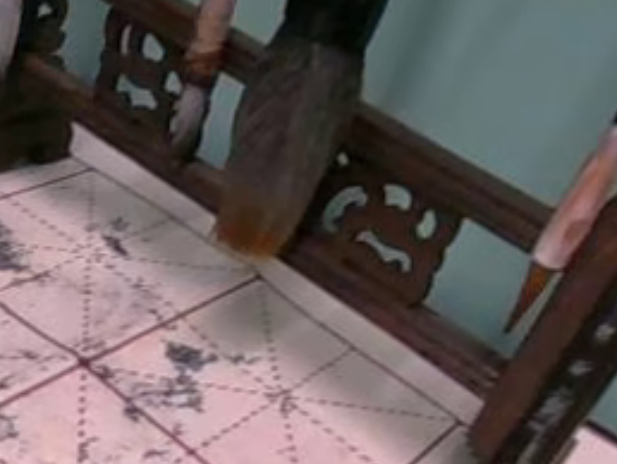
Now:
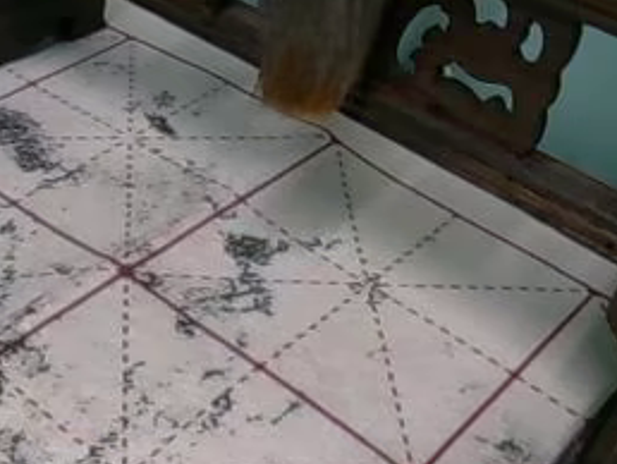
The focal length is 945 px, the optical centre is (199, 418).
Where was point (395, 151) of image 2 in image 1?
[311, 291]
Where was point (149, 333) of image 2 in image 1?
[101, 415]
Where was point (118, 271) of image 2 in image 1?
[77, 362]
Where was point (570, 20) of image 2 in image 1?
[455, 213]
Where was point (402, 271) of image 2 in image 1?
[309, 388]
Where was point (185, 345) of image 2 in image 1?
[131, 428]
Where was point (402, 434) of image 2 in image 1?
out of view
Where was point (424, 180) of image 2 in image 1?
[329, 317]
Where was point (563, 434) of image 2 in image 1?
out of view
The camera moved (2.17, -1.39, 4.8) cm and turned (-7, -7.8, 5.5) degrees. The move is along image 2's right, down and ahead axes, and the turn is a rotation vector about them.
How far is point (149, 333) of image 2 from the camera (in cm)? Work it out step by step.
In image 1: (101, 415)
Lens distortion: small
Without the rotation = (101, 415) rotated by (7, 7.8, -5.5) degrees = (224, 302)
Disparity in x = 224 − 149 = 75 px
Pixels from centre = 224 − 199 = 25 px
Depth = (focal length × move right − pixels from centre × move ahead) ÷ disparity = (945 × 2.17 − 25 × 4.8) ÷ 75 = (2050.65 − 120) ÷ 75 = 1930.65 ÷ 75 = 25.7 cm
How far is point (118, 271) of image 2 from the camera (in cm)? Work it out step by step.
In image 1: (77, 362)
Lens distortion: small
Without the rotation = (77, 362) rotated by (7, 7.8, -5.5) degrees = (195, 252)
Disparity in x = 195 − 118 = 77 px
Pixels from centre = 195 − 199 = -4 px
Depth = (focal length × move right − pixels from centre × move ahead) ÷ disparity = (945 × 2.17 − (-4) × 4.8) ÷ 77 = (2050.65 − (-19.2)) ÷ 77 = 2069.85 ÷ 77 = 26.9 cm
